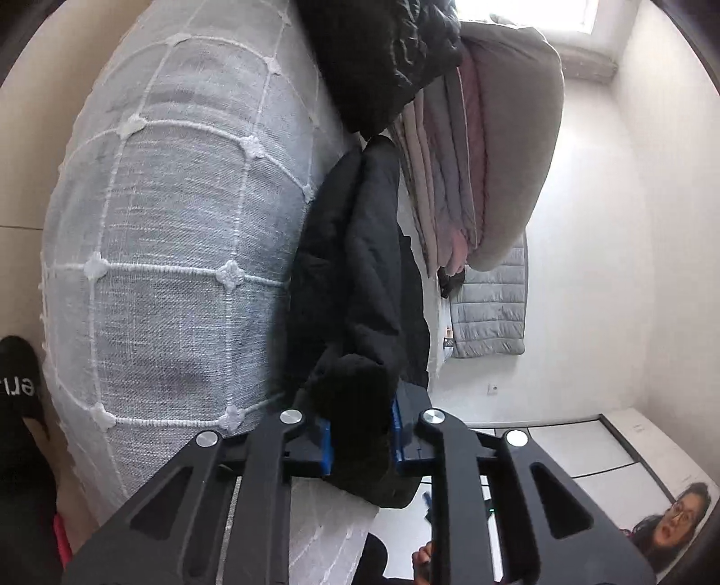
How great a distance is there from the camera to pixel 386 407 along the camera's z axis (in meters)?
0.091

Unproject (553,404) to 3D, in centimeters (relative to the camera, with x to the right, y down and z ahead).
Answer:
(171.0, 93.8, 180.9)

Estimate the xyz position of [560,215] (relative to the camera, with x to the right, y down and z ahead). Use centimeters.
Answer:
(170.2, -67.3, 176.5)

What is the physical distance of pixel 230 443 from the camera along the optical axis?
0.071m

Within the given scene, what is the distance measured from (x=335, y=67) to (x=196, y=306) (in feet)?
0.726

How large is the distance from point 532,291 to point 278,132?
2.246 metres

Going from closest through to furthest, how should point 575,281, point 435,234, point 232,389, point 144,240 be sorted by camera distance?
point 144,240 < point 232,389 < point 435,234 < point 575,281

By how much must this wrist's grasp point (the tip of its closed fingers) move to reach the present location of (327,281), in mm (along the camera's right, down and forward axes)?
(-15, -42, 11)

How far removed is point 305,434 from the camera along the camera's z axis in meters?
0.078

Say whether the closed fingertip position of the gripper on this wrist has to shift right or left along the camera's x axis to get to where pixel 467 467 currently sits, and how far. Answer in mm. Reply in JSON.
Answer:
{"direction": "right", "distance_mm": 28}

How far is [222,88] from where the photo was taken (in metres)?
0.105

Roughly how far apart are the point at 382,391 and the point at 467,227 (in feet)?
2.760

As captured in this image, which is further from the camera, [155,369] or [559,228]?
[559,228]

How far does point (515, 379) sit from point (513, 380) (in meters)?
0.025

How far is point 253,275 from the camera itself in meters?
0.143

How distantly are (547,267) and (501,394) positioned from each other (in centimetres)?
109.5

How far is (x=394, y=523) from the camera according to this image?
3.581ft

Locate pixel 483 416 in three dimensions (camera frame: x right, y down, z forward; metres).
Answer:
(1.064, 1.010, 1.988)

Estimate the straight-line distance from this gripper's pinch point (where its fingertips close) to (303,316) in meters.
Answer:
0.038

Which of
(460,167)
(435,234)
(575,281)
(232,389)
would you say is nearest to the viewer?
(232,389)

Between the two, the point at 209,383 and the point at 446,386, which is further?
the point at 446,386

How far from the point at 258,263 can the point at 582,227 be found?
2.555 metres

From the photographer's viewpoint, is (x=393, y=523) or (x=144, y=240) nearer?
(x=144, y=240)

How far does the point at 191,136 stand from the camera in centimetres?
9.8

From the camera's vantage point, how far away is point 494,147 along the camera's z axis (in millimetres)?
543

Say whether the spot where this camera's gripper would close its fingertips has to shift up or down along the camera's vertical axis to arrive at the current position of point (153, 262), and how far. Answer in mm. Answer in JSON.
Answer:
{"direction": "up", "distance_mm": 49}

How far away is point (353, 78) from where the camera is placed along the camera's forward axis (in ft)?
0.617
